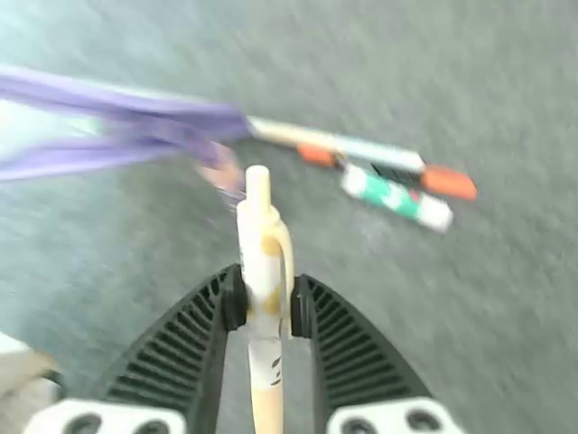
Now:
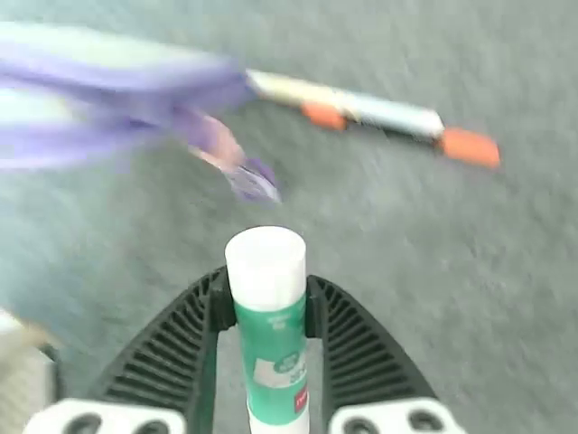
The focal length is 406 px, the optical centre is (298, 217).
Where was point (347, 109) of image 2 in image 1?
[336, 149]
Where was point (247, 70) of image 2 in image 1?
[247, 116]
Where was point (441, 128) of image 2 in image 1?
[422, 166]
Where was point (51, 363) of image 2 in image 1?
[56, 386]
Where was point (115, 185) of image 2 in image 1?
[124, 218]
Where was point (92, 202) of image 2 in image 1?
[102, 233]
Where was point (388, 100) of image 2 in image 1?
[373, 142]
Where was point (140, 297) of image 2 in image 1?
[142, 323]
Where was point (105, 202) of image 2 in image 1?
[114, 233]
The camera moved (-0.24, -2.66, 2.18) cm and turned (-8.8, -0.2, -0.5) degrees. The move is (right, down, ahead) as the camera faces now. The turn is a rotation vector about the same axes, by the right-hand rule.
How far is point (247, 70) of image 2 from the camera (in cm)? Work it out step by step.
In image 1: (247, 116)
Lens distortion: small
With the camera's turn undone = (247, 116) rotated by (8.8, 0.2, 0.5) degrees = (247, 46)
Shift in y = 46 − 70 = -24 px
Pixels from centre = 46 − 217 = -171 px
Depth = (focal length × move down − pixels from centre × move ahead) ÷ shift = (406 × (-2.66) − (-171) × 2.18) ÷ (-24) = (-1079.96 − (-372.78)) ÷ (-24) = -707.18 ÷ (-24) = 29.5 cm
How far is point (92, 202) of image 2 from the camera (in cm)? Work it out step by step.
In image 1: (102, 233)
Lens distortion: small
With the camera's turn undone = (102, 233) rotated by (8.8, 0.2, 0.5) degrees = (103, 169)
Shift in y = 169 − 202 = -33 px
Pixels from centre = 169 − 217 = -48 px
Depth = (focal length × move down − pixels from centre × move ahead) ÷ shift = (406 × (-2.66) − (-48) × 2.18) ÷ (-33) = (-1079.96 − (-104.64)) ÷ (-33) = -975.32 ÷ (-33) = 29.6 cm
